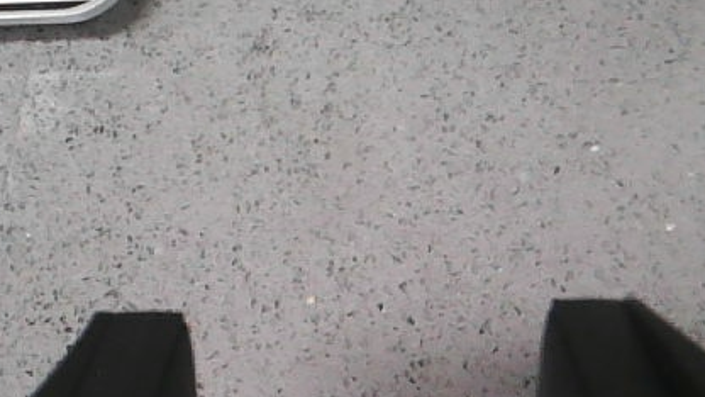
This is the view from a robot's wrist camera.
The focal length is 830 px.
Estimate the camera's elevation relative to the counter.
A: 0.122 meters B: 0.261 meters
B: 0.261 meters

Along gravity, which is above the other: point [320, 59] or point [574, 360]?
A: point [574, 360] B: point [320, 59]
A: point [574, 360]

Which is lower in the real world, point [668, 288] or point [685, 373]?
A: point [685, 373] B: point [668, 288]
B: point [668, 288]

